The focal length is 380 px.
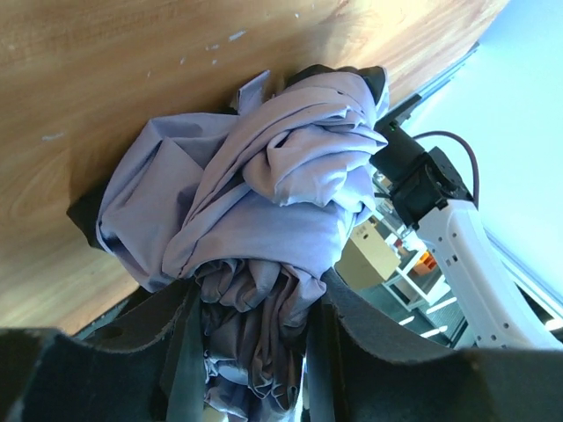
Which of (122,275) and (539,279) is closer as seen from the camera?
(122,275)

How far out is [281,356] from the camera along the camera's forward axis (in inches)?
4.20

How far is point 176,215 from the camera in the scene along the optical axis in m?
0.138

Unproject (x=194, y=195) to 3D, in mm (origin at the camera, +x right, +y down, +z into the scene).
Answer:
(-29, -5, 125)

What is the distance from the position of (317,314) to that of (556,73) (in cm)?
72.2

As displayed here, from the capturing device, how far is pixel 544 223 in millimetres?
757

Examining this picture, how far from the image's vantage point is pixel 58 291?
199mm

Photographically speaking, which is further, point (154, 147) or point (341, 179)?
point (154, 147)

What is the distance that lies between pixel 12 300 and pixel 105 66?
0.420ft

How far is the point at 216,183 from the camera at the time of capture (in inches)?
4.76

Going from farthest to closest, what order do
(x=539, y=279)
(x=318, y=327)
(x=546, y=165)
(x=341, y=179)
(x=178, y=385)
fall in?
(x=539, y=279) → (x=546, y=165) → (x=341, y=179) → (x=318, y=327) → (x=178, y=385)

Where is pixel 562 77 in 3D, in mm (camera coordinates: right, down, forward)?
(447, -212, 625)

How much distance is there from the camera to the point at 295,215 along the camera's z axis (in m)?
0.120

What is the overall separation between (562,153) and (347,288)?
29.46 inches

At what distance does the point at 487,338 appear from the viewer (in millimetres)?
402

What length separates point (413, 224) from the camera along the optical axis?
50.0cm

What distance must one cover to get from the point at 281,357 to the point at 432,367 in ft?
0.228

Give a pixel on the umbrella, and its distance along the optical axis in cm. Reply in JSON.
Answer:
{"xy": [260, 193], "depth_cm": 11.5}
